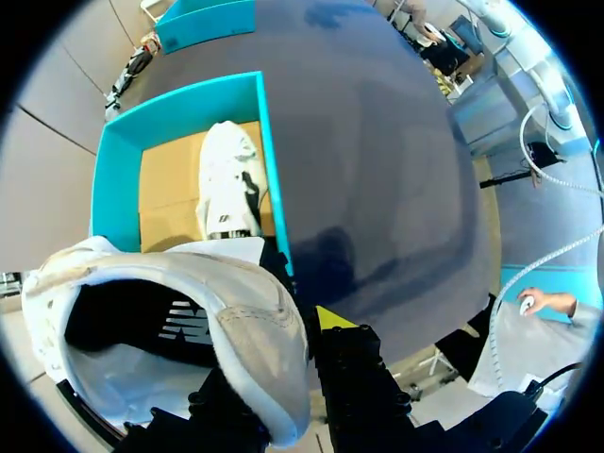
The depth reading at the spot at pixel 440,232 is 40.4 centimeters.
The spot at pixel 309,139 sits 37.2 centimeters from the camera.
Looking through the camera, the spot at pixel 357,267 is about 37.0 centimeters away.
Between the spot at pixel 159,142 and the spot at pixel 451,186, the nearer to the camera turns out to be the spot at pixel 159,142.
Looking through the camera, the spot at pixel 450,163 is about 42.6 centimeters away.
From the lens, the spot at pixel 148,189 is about 31.7 centimeters away.
